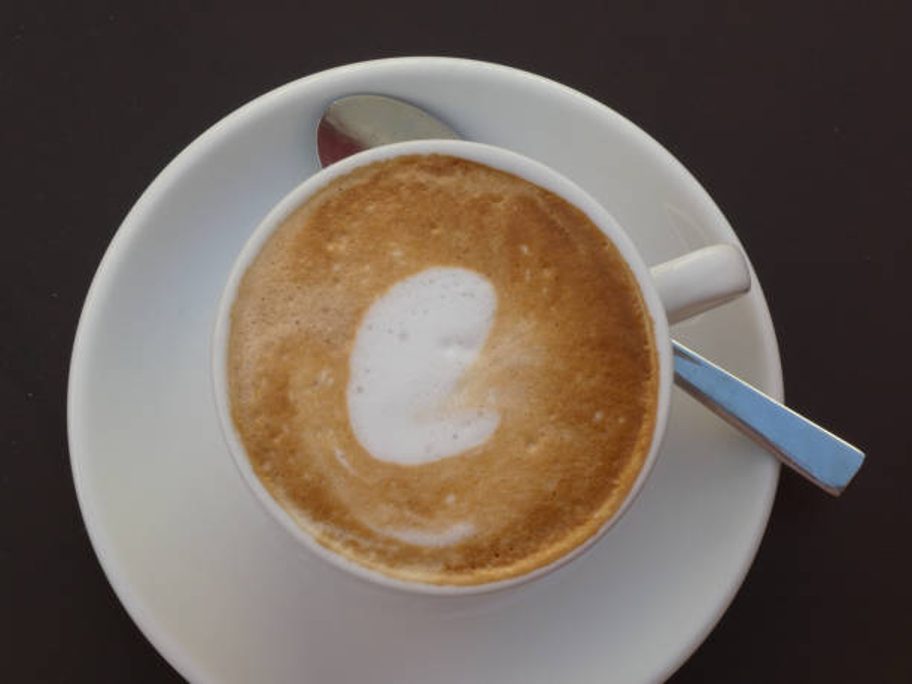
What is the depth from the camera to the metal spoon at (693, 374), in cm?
33.7
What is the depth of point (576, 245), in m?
0.31
